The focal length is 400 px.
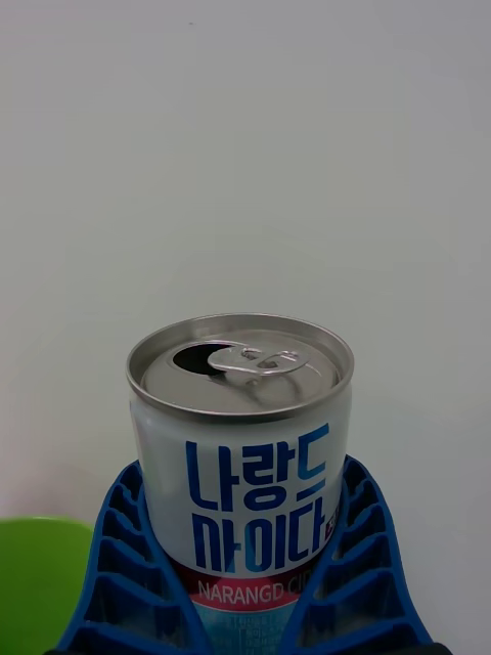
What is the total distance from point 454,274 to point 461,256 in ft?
0.047

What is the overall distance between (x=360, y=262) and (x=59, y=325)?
0.998ft

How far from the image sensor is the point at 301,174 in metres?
0.325

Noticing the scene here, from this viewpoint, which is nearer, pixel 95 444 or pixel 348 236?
pixel 348 236

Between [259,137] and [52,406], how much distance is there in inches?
13.38

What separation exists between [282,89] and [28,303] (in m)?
0.323

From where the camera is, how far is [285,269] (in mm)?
336

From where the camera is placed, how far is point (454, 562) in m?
0.321

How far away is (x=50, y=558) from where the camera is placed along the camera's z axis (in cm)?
30.0

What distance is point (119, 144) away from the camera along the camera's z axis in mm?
368

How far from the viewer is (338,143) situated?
31.4cm

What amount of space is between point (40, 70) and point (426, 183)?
368 millimetres

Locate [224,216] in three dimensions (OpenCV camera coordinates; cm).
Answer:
(-1.5, -9.8, 34.8)

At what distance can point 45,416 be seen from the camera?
0.434m

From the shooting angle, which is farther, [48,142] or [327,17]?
[48,142]

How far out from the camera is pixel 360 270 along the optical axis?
0.319 meters

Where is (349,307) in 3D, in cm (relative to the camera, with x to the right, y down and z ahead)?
(8.7, -1.8, 32.4)

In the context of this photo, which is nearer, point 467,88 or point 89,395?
point 467,88

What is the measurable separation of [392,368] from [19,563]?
32.0 cm

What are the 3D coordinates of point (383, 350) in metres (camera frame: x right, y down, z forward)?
(0.112, 0.016, 0.319)

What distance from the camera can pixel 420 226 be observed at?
0.302m
